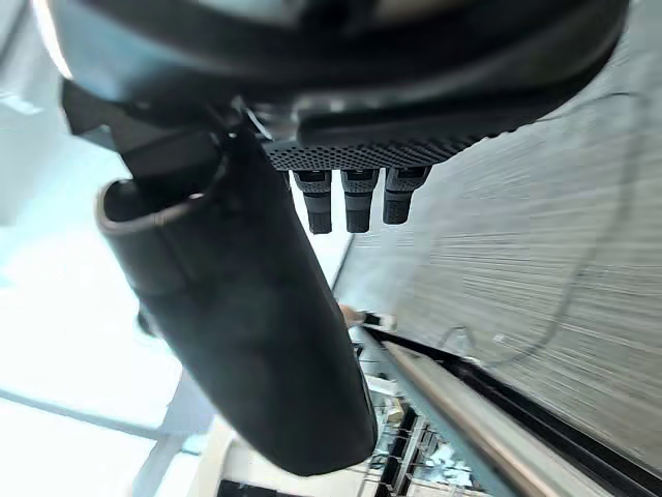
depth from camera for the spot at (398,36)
4.6 cm
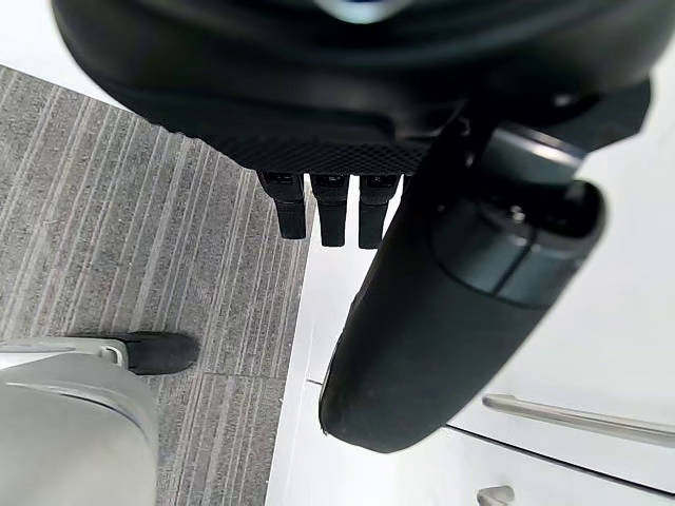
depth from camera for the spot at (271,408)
61.1 cm
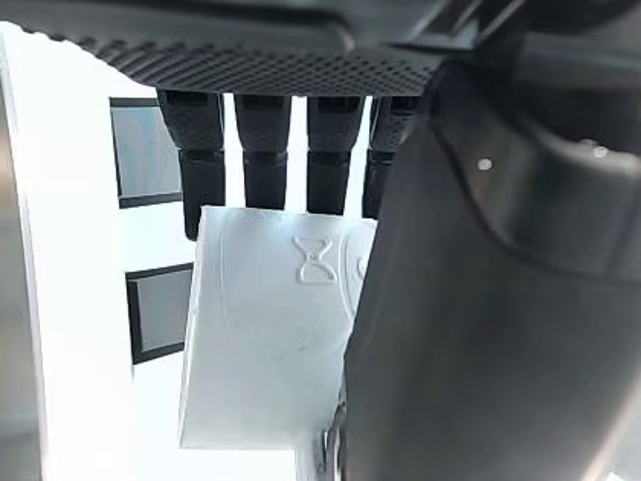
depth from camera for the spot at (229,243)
12.9 cm
